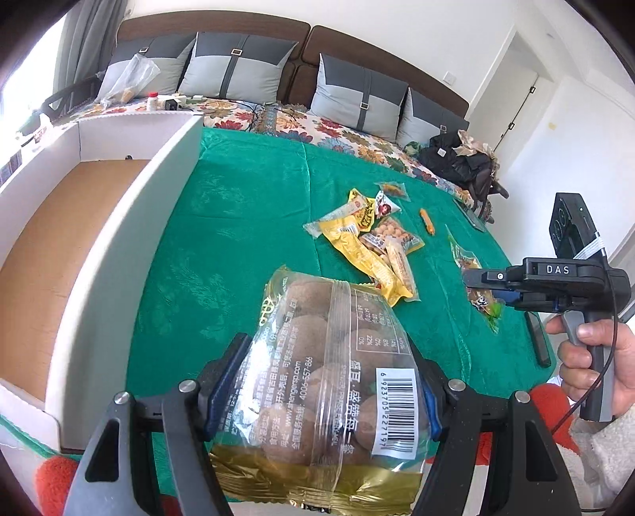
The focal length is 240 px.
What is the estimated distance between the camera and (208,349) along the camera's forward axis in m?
0.216

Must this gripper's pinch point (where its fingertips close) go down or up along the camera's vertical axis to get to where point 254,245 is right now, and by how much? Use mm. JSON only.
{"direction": "up", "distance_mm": 73}

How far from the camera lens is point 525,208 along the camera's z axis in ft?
5.637

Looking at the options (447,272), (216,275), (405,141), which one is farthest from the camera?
(405,141)

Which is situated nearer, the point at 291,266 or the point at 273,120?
the point at 291,266

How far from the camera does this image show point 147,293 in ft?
0.734

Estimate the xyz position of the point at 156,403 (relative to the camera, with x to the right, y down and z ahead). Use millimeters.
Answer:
(-59, 46, 64)

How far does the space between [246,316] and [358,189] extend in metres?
0.406

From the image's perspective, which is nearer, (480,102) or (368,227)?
(368,227)

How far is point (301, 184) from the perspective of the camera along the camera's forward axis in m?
0.468

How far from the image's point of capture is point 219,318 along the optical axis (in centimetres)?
24.2

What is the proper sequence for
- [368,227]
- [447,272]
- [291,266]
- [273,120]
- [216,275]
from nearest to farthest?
1. [216,275]
2. [291,266]
3. [368,227]
4. [447,272]
5. [273,120]

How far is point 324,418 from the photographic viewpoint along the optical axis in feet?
0.220

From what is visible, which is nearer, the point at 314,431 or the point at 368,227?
the point at 314,431

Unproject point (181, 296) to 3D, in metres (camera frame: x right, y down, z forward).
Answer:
(-0.154, 0.025, 0.240)

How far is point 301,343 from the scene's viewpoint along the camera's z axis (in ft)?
0.282

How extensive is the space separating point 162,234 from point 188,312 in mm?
127

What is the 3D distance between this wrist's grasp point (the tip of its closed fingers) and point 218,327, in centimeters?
15.0

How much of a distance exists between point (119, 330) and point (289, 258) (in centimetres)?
23.0

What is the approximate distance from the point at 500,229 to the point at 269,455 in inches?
108.39

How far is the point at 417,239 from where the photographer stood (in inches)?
17.35

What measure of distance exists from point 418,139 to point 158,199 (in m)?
1.566

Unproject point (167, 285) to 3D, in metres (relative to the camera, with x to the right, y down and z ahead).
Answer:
(-0.175, 0.014, 0.240)

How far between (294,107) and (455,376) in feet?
4.663

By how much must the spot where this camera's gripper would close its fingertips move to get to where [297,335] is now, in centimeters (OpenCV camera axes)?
(-0.8, -1.2, -4.2)

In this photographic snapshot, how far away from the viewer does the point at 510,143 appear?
1.761 metres

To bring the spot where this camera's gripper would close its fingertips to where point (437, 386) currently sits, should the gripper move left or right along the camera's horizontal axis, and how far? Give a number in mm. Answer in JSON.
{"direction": "right", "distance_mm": 43}
